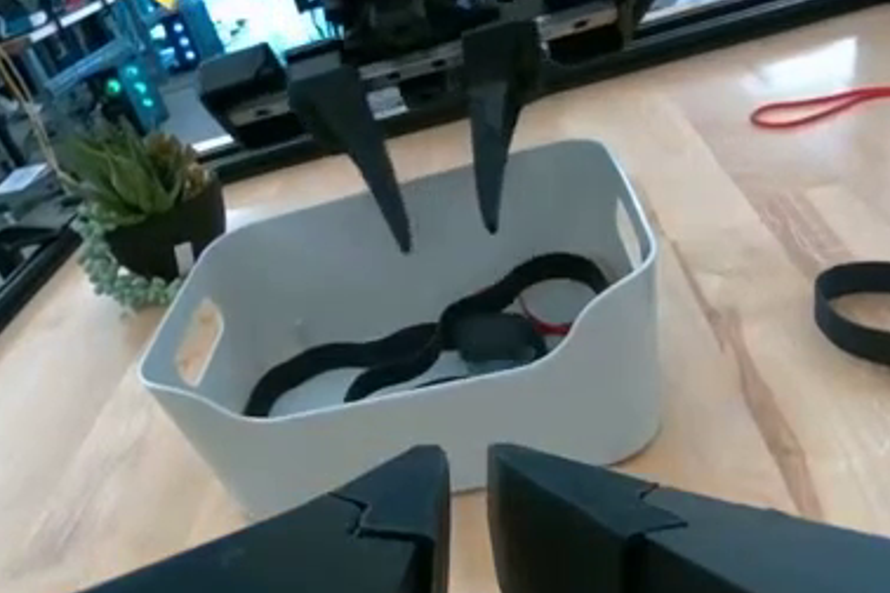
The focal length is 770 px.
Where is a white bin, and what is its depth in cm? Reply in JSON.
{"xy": [311, 283], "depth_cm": 39.3}
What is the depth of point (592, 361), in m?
0.257
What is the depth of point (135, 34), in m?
4.547
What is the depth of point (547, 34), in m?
0.331
